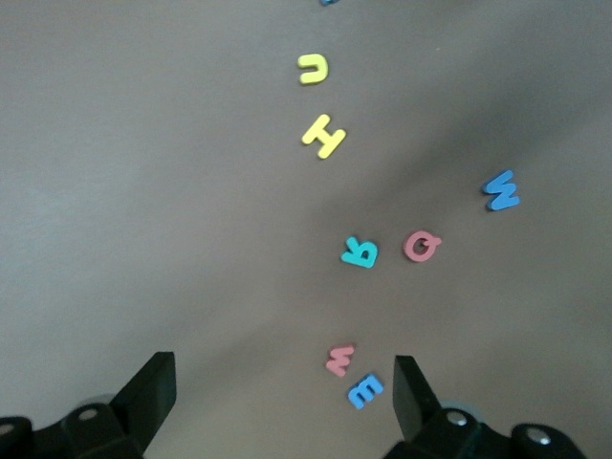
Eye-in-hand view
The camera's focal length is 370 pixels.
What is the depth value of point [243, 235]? 36.0 cm
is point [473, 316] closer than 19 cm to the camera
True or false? false
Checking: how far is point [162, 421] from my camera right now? 13.7 cm
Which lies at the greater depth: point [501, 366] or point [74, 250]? point [501, 366]
